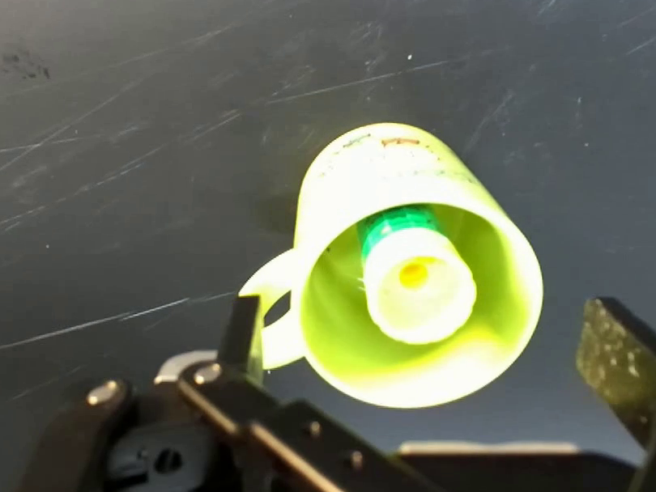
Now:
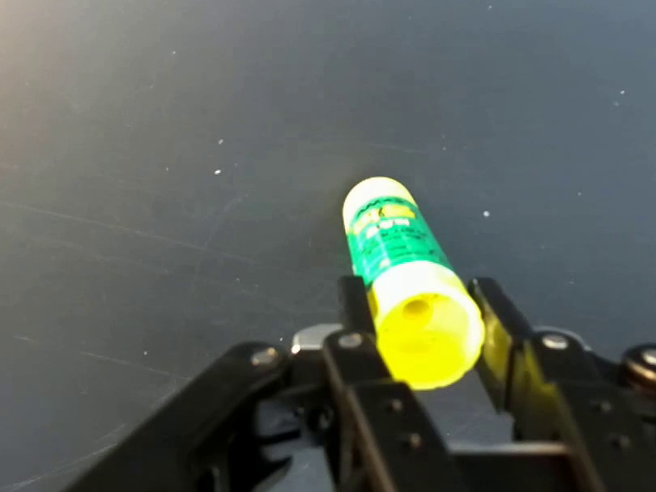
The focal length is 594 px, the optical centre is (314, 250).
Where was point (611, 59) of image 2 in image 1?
out of view
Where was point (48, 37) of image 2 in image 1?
out of view
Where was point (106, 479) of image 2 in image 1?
on the gripper
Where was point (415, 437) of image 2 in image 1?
on the gripper
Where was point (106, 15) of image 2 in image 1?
out of view
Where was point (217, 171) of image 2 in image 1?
out of view
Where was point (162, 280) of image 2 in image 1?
out of view
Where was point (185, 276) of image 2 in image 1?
out of view
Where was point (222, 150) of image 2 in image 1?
out of view
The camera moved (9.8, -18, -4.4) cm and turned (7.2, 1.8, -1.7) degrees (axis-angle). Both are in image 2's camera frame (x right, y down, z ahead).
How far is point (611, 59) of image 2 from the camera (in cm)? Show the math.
Same point in image 1: out of view, so can't triangulate
Depth ≈ 24.6 cm
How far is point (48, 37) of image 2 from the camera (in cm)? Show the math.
Same point in image 1: out of view, so can't triangulate
Depth ≈ 23.7 cm
